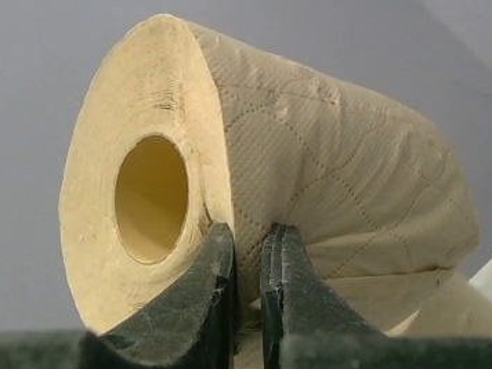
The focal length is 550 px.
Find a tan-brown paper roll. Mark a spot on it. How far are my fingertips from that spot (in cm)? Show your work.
Where the fingertips would meet: at (255, 235), depth ~ 14.9 cm
Tan-brown paper roll: at (202, 130), depth ~ 14.6 cm
Ahead = object depth - fingertip depth = 14.6 - 14.9 = -0.3 cm
Right of the fingertips ~ -1.4 cm
Down from the fingertips ~ -2.8 cm
Distance = sqrt(ahead**2 + right**2 + down**2) = sqrt((-0.3)**2 + (-1.4)**2 + (-2.8)**2) = 3.1 cm
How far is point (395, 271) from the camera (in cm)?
17.4
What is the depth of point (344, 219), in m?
0.159
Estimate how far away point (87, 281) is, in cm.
18.7
